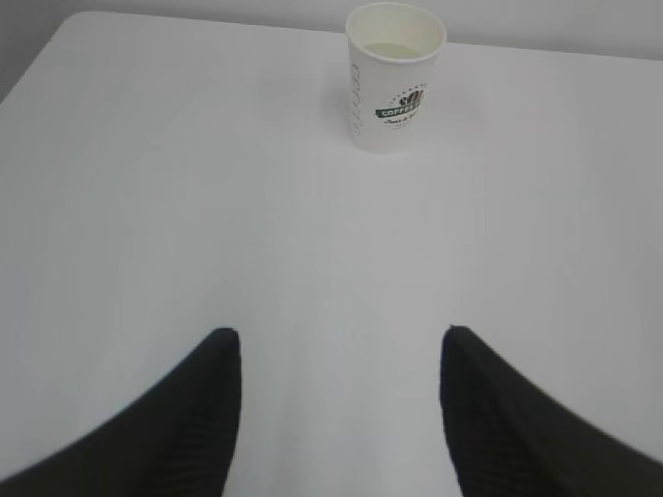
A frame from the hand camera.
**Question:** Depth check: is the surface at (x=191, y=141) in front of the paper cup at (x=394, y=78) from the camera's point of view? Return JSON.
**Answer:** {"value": false}

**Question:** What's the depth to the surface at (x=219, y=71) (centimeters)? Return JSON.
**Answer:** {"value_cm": 57.3}

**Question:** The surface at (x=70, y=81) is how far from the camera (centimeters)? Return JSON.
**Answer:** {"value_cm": 55.1}

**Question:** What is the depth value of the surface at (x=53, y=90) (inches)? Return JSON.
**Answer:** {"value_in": 21.3}

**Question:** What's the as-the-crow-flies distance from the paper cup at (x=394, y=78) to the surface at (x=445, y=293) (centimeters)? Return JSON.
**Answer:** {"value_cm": 18.1}

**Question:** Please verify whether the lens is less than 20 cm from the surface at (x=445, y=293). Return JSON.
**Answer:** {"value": false}

